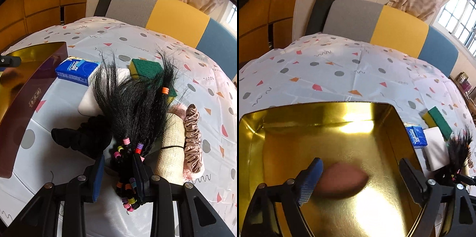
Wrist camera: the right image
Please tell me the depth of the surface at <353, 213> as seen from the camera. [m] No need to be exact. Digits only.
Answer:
0.12
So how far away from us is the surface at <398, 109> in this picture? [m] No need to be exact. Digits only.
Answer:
0.27
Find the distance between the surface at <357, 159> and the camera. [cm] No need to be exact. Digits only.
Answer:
17
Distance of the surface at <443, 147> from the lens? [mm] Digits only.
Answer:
195
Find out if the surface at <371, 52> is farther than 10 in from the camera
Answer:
yes
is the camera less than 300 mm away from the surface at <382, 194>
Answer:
yes
